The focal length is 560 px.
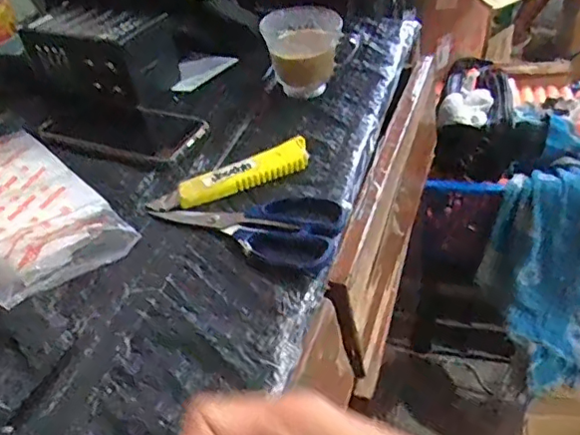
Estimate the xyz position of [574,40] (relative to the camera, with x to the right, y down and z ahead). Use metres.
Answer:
(1.293, -0.804, 2.546)

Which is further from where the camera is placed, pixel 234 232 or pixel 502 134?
pixel 502 134

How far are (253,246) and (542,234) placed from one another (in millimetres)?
628

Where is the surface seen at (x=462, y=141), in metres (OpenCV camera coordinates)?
(0.291, -0.128, 0.946)

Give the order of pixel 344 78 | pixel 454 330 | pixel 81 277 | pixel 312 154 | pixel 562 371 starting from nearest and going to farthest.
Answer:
pixel 81 277 < pixel 312 154 < pixel 344 78 < pixel 562 371 < pixel 454 330

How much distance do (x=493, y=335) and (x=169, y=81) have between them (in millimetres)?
857

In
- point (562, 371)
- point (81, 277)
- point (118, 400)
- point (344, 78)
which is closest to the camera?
point (118, 400)

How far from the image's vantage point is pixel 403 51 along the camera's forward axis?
708 millimetres

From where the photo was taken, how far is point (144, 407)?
1.145 feet

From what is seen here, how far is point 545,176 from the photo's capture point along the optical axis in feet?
3.02

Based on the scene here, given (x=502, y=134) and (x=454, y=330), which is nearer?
(x=502, y=134)

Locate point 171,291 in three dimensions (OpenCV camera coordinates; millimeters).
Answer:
(-88, 55, 423)

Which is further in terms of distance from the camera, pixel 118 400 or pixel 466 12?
pixel 466 12

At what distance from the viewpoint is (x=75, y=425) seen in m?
0.34

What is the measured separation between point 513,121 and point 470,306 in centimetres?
38.7

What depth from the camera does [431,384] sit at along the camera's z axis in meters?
1.26

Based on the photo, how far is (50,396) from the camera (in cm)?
35.9

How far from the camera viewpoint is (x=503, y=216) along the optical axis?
948mm

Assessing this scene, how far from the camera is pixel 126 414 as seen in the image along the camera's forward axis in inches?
13.67

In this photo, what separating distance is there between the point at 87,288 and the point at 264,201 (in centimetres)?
15.9

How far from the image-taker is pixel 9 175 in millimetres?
535

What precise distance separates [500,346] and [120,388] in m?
0.99

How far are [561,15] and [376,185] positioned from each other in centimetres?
248.2
